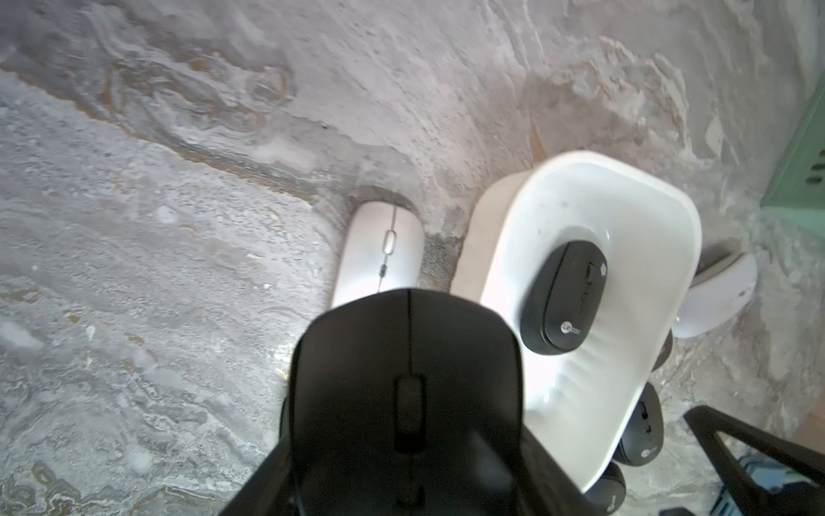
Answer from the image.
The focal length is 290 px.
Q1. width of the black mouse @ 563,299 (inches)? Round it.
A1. 2 in

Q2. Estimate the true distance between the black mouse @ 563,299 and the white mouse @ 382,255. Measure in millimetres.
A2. 148 mm

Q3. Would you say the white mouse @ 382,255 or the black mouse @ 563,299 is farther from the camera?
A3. the black mouse

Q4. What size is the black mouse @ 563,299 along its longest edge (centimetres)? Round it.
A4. 9 cm

